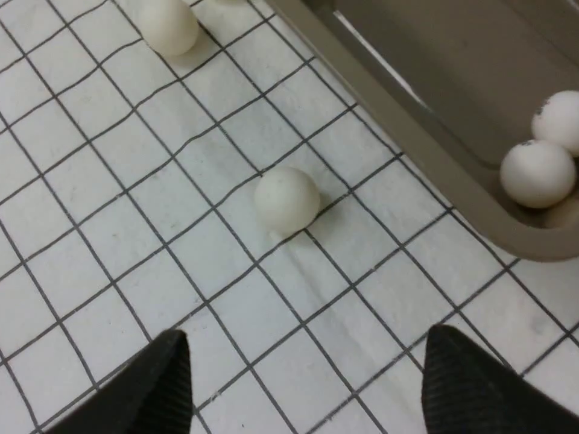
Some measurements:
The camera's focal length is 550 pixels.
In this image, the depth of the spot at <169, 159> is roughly 15 in.
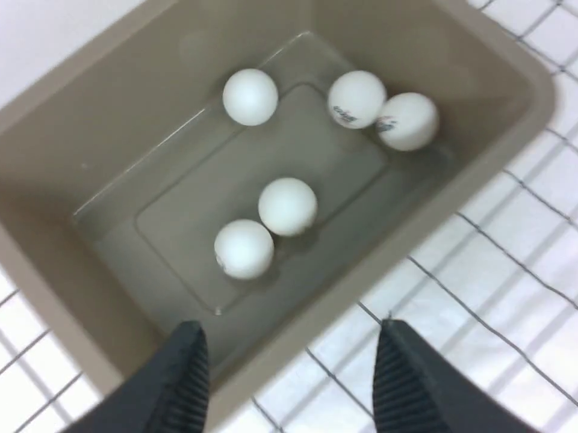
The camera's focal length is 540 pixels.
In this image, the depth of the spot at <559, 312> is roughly 14 in.
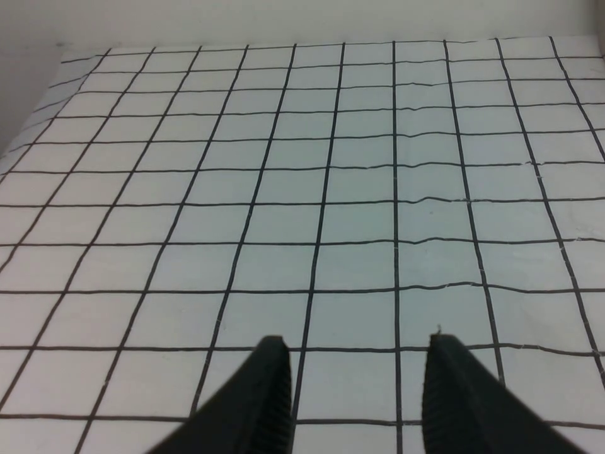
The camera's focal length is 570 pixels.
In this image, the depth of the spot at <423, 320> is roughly 12 in.
